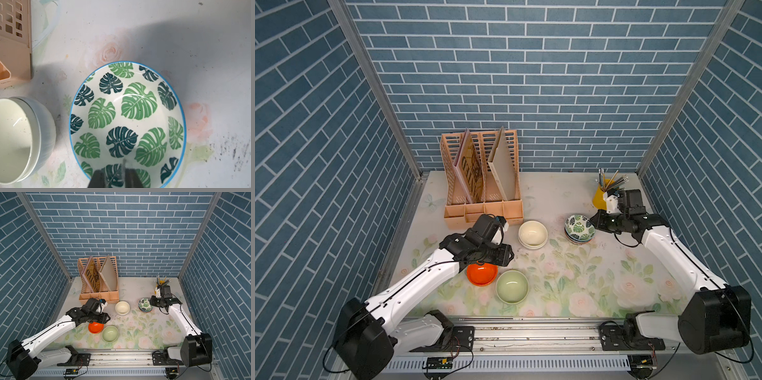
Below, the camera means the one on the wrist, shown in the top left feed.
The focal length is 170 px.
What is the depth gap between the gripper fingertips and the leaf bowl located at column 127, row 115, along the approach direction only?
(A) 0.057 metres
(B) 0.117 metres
B
